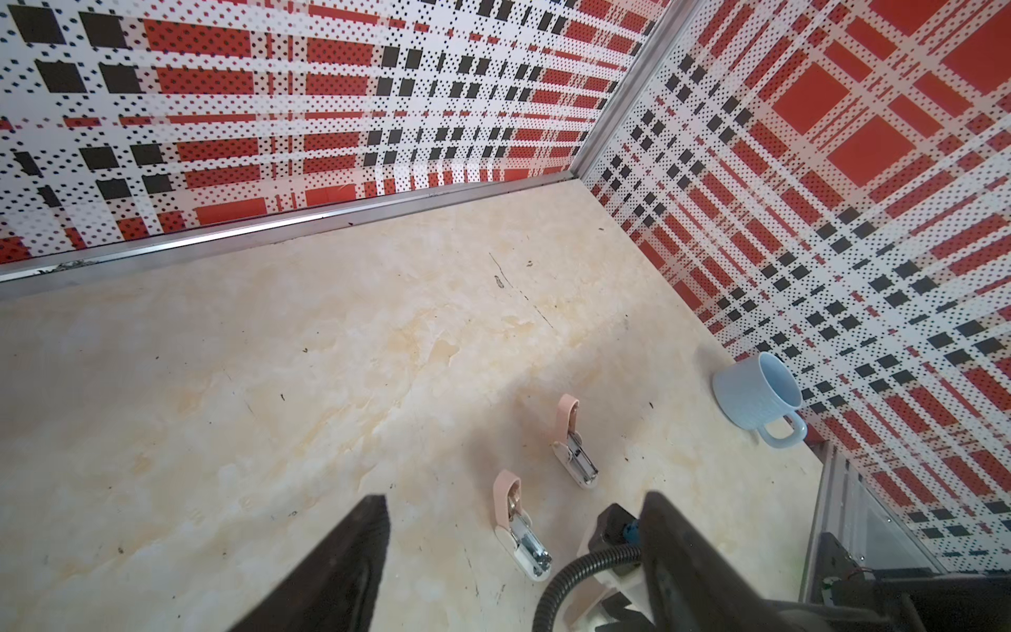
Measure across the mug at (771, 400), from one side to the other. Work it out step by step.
Physical span: about 11.4 cm
Edge pixels: (730, 419), (798, 388)
Span in pixels = sqrt((798 - 730)^2 + (419 - 388)^2) = 75 px
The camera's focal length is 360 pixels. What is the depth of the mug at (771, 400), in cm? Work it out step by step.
Distance from the camera = focal length * physical span / span in pixels = 360 * 11.4 / 75 = 54.7 cm
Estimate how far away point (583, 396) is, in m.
0.49
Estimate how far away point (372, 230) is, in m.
0.48
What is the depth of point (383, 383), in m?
0.38
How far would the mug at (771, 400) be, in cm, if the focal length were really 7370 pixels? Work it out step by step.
Distance from the camera = focal length * physical span / span in pixels = 7370 * 11.4 / 75 = 1120.2 cm
